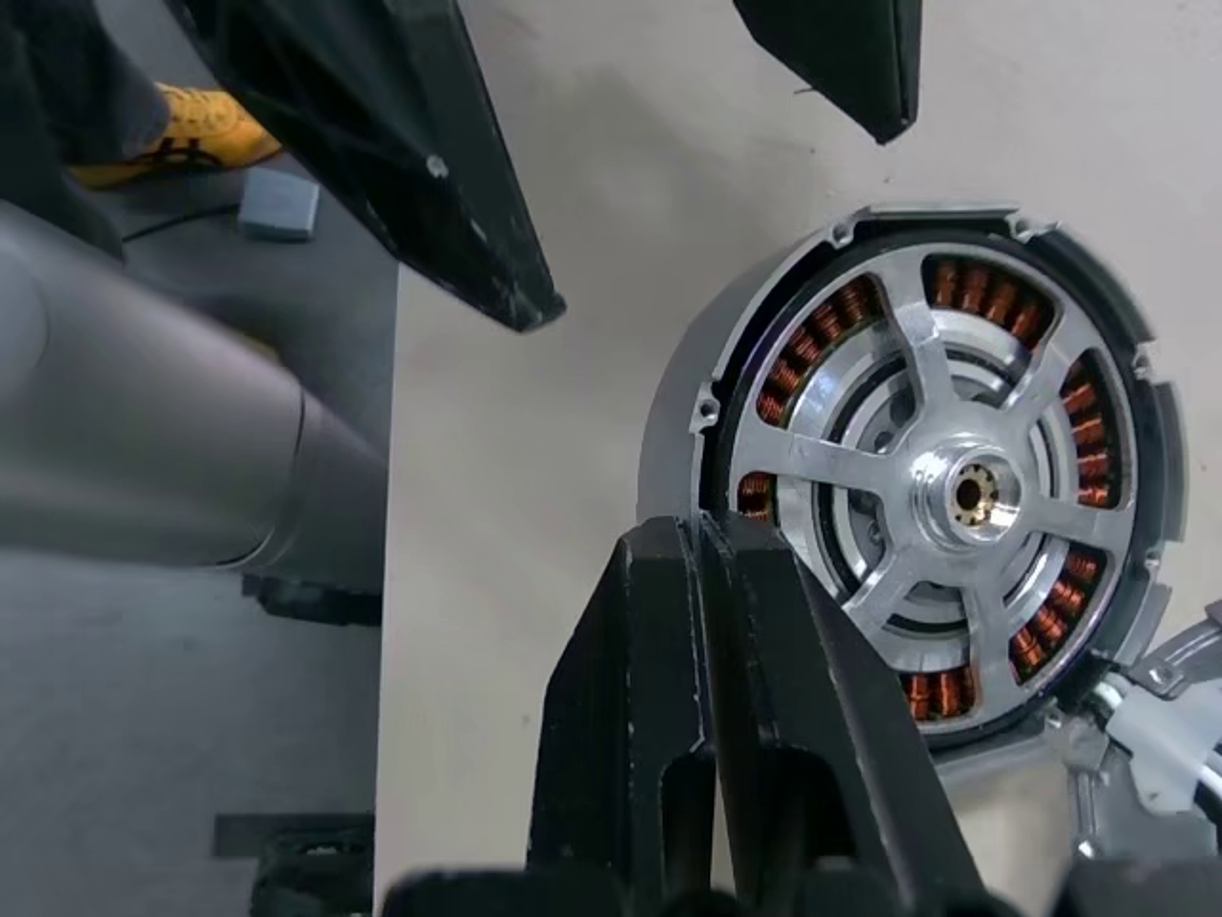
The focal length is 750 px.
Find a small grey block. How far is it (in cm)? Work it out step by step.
Pixel: (277, 211)
Edges: (243, 199), (316, 212)
Size in pixels = √((316 − 243)² + (212 − 199)²) = 74 px
Real size ≈ 8.1 cm
Depth = focal length × real size ÷ size in pixels = 750 × 8.1 ÷ 74 = 82.1 cm
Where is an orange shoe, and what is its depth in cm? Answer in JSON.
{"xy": [210, 134], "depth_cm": 79.0}
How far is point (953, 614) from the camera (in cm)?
12.5
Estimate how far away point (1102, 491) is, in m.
0.13
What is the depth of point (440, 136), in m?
0.07
